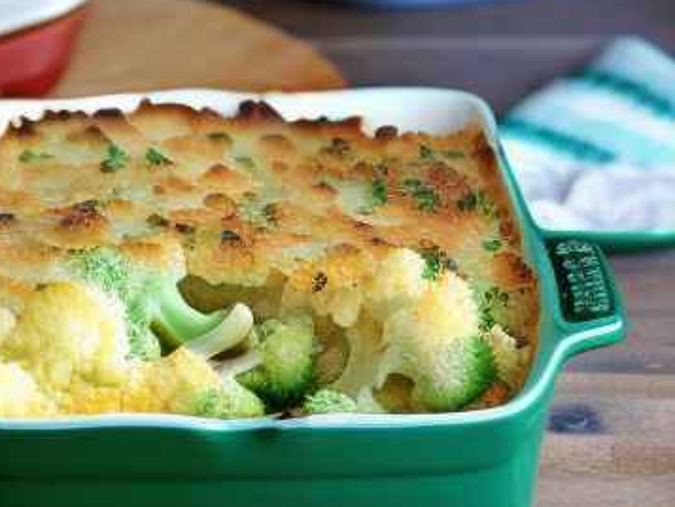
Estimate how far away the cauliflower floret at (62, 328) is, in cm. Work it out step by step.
Edge pixels: (9, 342), (129, 343)
True size ≈ 3.7 cm
Apparent size = √((129 - 9)² + (343 - 342)²) = 120 px
Focal length ≈ 2780 px
Depth = focal length · true size / apparent size = 2780 · 3.7 / 120 = 85.7 cm
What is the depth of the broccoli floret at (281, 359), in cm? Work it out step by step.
Edge pixels: (276, 319), (276, 410)
True size ≈ 2.9 cm
Apparent size = 410 - 319 = 91 px
Depth = focal length · true size / apparent size = 2780 · 2.9 / 91 = 88.6 cm
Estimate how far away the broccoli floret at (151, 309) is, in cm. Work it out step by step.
Edge pixels: (72, 263), (246, 341)
True size ≈ 6.1 cm
Apparent size = √((246 - 72)² + (341 - 263)²) = 191 px
Depth = focal length · true size / apparent size = 2780 · 6.1 / 191 = 88.8 cm
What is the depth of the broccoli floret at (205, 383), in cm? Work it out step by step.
Edge pixels: (154, 387), (263, 403)
True size ≈ 3.4 cm
Apparent size = √((263 - 154)² + (403 - 387)²) = 110 px
Depth = focal length · true size / apparent size = 2780 · 3.4 / 110 = 85.9 cm
